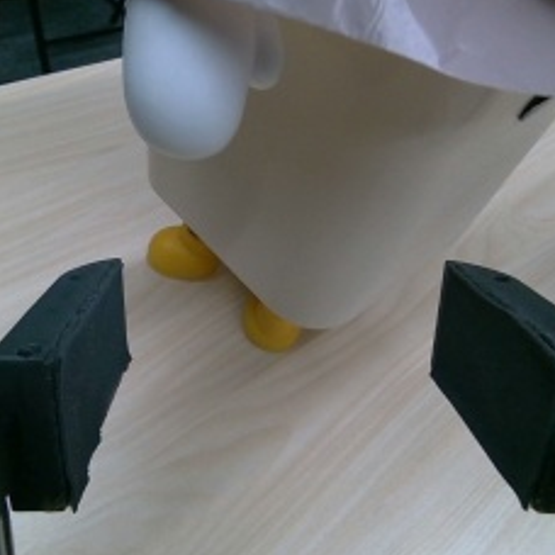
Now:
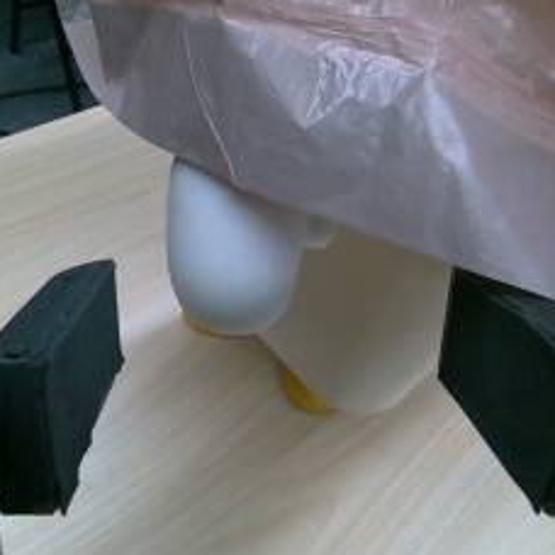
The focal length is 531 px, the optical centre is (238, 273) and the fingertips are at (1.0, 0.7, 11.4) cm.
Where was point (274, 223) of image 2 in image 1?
[214, 33]
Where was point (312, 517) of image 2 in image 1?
[267, 444]
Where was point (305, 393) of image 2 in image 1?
[264, 329]
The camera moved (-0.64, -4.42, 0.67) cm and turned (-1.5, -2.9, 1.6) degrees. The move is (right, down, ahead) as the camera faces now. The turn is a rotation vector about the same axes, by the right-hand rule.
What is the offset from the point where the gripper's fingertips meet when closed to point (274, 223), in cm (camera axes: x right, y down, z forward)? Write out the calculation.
Match in image 1: (214, 33)
Lens distortion: small
With the camera's turn undone = (214, 33) rotated by (1.5, 2.9, -1.6) degrees = (234, 17)
Shift in y = 17 - 223 = -206 px
Pixels from centre = 17 - 273 = -256 px
Depth = (focal length * move down - pixels from centre * move ahead) / shift = (531 * (-4.42) - (-256) * 0.67) / (-206) = (-2347.02 - (-171.52)) / (-206) = -2175.5 / (-206) = 10.6 cm
Right of the camera = (x - centre x) * depth / focal length = (274 - 238) * 10.6 / 531 = 0.7 cm
Down from the camera = (y - centre y) * depth / focal length = (223 - 273) * 10.6 / 531 = -1.0 cm
From the fingertips = (right, down, depth) - fingertips = (0.7, -1.0, 10.6) - (1.0, 0.7, 11.4) = (-0.3, -1.7, -0.8) cm
Is that point where the fingertips would close? no
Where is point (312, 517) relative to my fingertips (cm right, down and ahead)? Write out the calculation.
Match in image 1: (267, 444)
Lens distortion: small
With the camera's turn undone = (267, 444) rotated by (1.5, 2.9, -1.6) degrees = (298, 428)
Shift in y = 428 - 517 = -89 px
Pixels from centre = 428 - 273 = 155 px
Depth = (focal length * move down - pixels from centre * move ahead) / shift = (531 * (-4.42) - 155 * 0.67) / (-89) = (-2347.02 - 103.85) / (-89) = -2450.87 / (-89) = 27.5 cm
Right of the camera = (x - centre x) * depth / focal length = (312 - 238) * 27.5 / 531 = 3.8 cm
Down from the camera = (y - centre y) * depth / focal length = (517 - 273) * 27.5 / 531 = 12.6 cm
From the fingertips = (right, down, depth) - fingertips = (3.8, 12.6, 27.5) - (1.0, 0.7, 11.4) = (2.8, 11.9, 16.1) cm
Is that point where the fingertips would close? no
